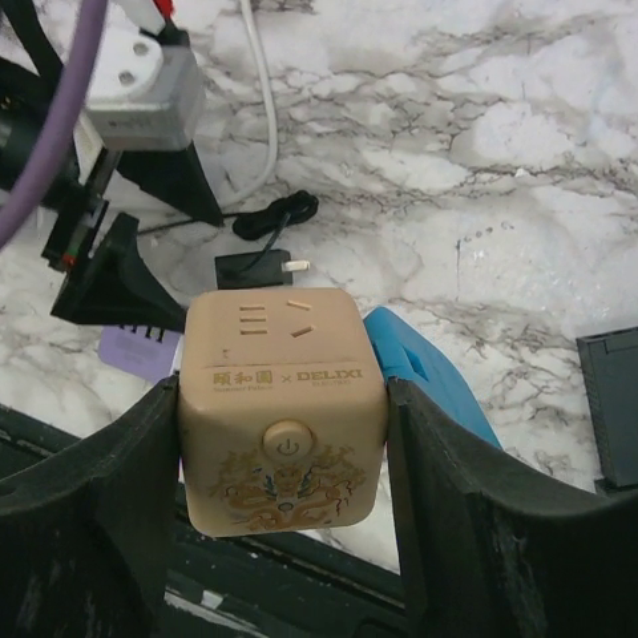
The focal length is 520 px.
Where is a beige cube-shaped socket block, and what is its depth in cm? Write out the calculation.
Pixel: (285, 334)
Opposite edges: (275, 288), (290, 531)
Size in pixels = sqrt((290 - 275)**2 + (531 - 288)**2) = 243 px
True size ~ 7.4 cm
Distance = focal length * true size / size in pixels = 520 * 7.4 / 243 = 15.8 cm
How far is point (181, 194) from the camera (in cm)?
37.1
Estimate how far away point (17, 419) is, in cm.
44.7
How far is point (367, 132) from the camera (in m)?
0.379
